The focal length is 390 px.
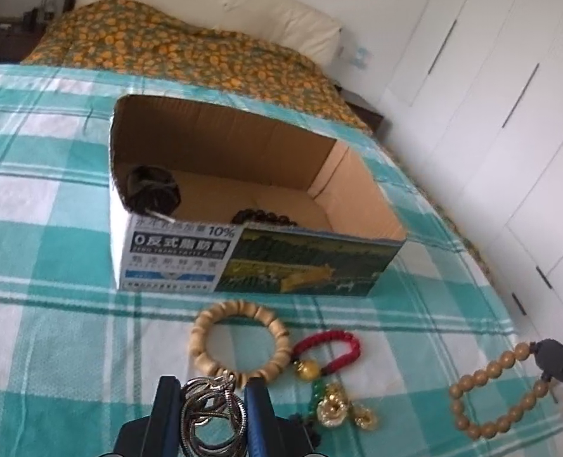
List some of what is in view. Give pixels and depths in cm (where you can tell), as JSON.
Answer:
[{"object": "red bead bracelet", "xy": [331, 352]}, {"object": "wooden bead bracelet", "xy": [239, 339]}, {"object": "gold charm", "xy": [334, 412], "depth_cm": 28.0}, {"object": "open cardboard box", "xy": [245, 250], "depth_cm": 31.7}, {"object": "silver key chain", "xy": [213, 431]}]

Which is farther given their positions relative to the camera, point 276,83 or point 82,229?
point 276,83

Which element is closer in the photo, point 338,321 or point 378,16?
point 338,321

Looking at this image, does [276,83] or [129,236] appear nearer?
[129,236]

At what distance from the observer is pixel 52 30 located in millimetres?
1635

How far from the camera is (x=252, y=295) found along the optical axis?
359 millimetres

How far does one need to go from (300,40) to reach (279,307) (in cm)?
242.6

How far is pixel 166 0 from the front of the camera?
194.3 centimetres

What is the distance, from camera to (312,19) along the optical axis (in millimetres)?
2329

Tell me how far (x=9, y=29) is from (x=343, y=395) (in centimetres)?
250.3

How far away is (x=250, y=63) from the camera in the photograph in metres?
2.101

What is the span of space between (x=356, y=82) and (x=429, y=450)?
2.971 m

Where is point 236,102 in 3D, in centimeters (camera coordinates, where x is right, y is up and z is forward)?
(-8.4, 26.0, 77.3)

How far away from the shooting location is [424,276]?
53.5cm

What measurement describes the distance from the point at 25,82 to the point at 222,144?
0.400 meters

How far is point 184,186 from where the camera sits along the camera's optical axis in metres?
0.449

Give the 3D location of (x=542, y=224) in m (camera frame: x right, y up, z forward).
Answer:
(1.419, 0.082, 1.778)

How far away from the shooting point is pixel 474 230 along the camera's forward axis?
2.178 metres
